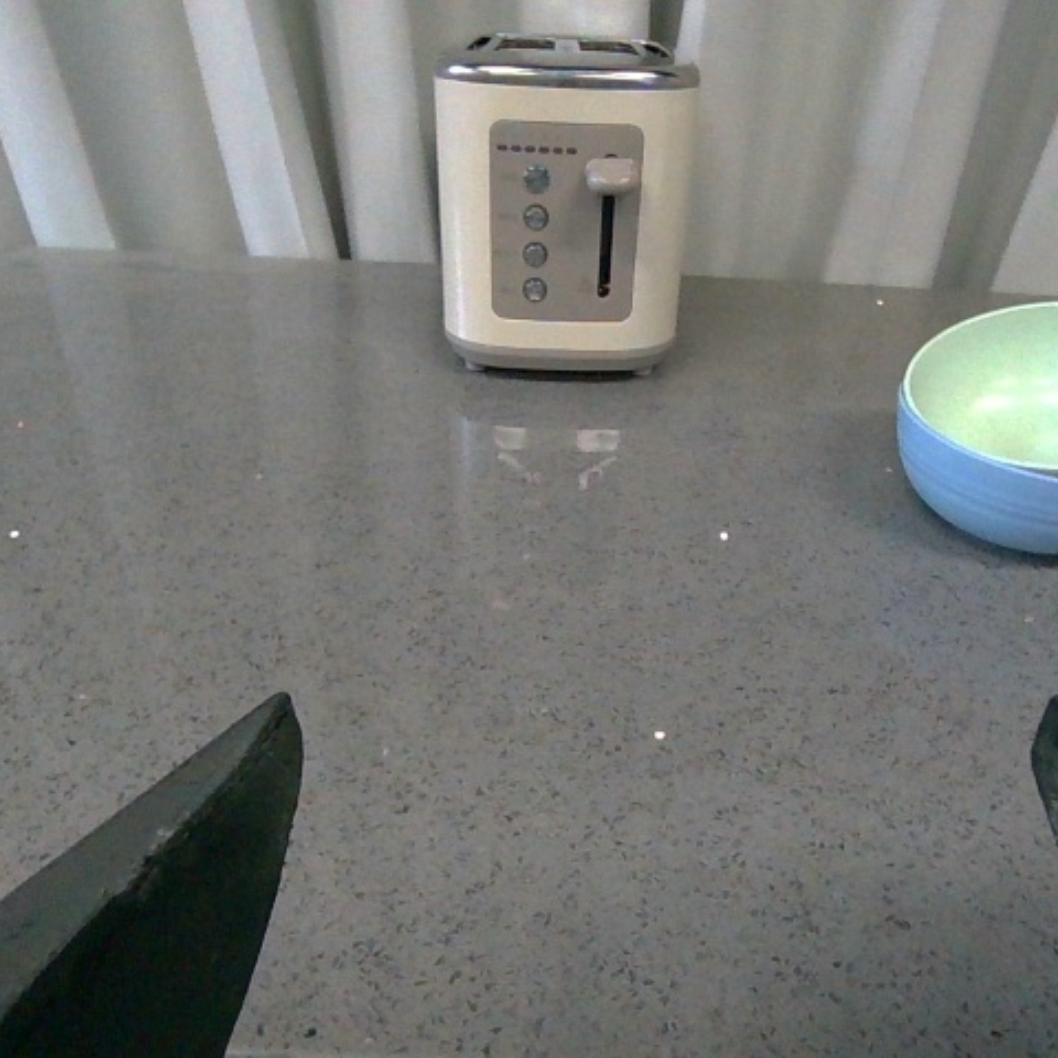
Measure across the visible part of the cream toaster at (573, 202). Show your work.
Real span ~ 14.3 cm
Endpoints: (440, 200), (687, 204)
Span in the image = sqrt((687 - 440)**2 + (204 - 200)**2) = 247 px
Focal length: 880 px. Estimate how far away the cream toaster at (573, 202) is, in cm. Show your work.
Depth = focal length * real span / span in the image = 880 * 14.3 / 247 = 50.9 cm
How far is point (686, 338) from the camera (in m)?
0.654
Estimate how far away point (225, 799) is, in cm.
8.1
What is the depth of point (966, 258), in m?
0.791
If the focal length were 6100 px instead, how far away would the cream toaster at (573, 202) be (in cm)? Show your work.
Depth = focal length * real span / span in the image = 6100 * 14.3 / 247 = 353.2 cm
